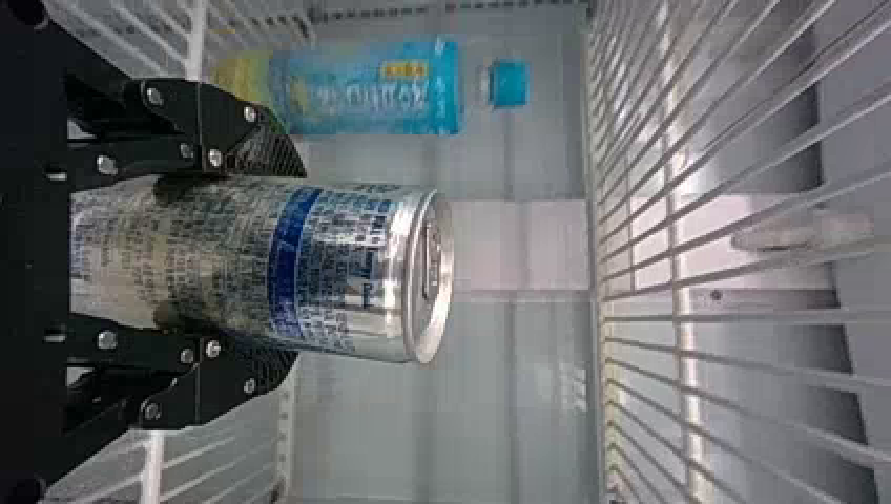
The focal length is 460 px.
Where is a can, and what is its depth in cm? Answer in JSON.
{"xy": [280, 259], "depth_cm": 12.2}
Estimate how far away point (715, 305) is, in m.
0.399
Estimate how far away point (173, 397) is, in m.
0.116
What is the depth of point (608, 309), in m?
0.383
